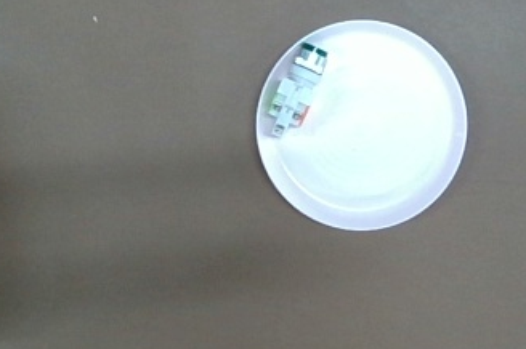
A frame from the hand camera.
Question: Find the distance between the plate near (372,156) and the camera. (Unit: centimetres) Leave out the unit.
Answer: 56.1

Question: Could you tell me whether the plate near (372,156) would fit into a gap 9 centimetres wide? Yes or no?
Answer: No

